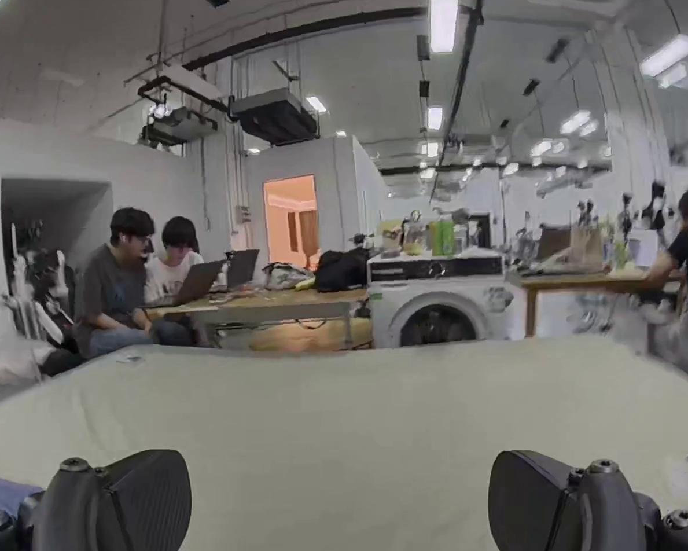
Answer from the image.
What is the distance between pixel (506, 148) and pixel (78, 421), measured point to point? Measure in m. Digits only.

9.55

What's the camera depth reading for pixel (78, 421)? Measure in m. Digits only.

0.59

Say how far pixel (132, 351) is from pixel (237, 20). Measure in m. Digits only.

5.84

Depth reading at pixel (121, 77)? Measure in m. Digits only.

5.05

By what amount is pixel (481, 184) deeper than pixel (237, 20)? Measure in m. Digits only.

3.55

